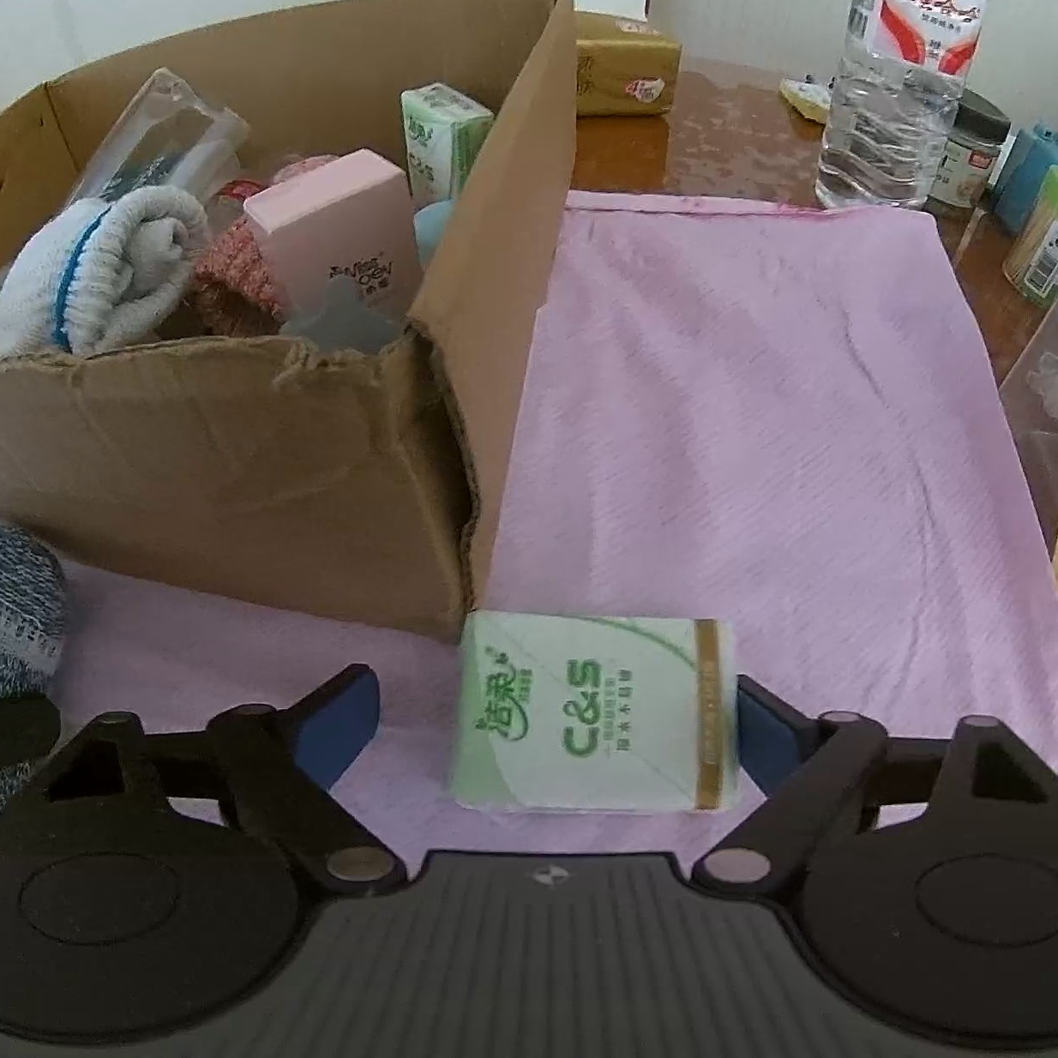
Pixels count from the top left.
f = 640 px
Which lies at the greater depth: the tissue box at (626, 61) or the green tissue pack at (574, 712)?
the tissue box
What is the true length of the green tissue pack at (574, 712), not its size in pixels?
approximately 0.058 metres
